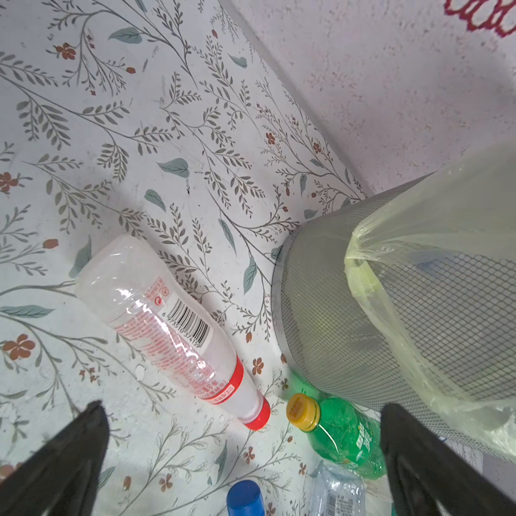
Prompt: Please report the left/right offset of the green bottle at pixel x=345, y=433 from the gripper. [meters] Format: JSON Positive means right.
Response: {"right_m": 0.10}

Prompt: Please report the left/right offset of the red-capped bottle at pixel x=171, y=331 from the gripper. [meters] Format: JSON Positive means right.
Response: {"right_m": -0.05}

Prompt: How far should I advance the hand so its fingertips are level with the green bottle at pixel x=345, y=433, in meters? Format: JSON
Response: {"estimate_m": 0.13}

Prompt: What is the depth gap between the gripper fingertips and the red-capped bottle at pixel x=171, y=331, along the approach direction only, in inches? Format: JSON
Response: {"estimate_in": 4}

